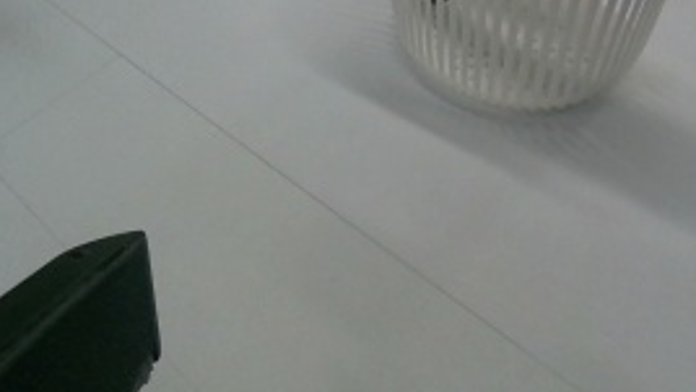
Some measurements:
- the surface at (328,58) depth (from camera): 31.2 centimetres
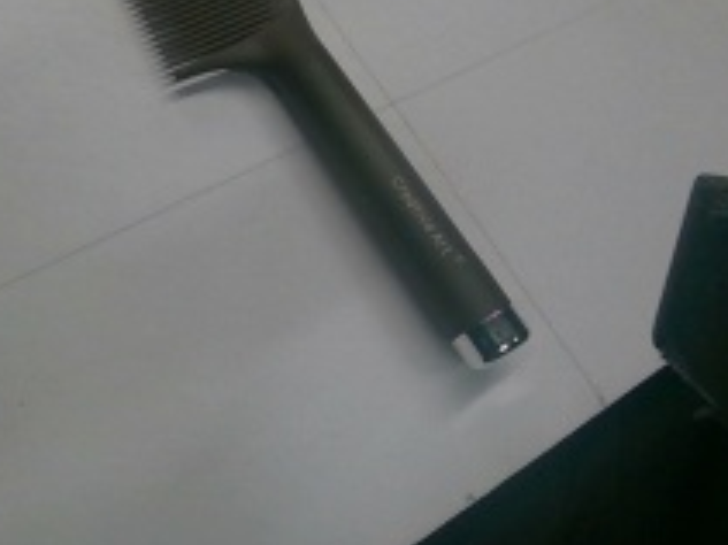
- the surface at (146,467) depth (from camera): 17.6 centimetres
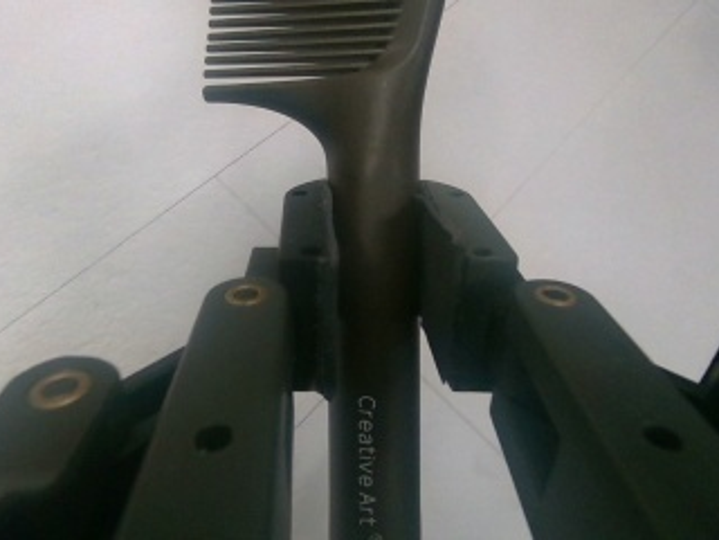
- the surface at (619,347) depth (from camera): 6.9 centimetres
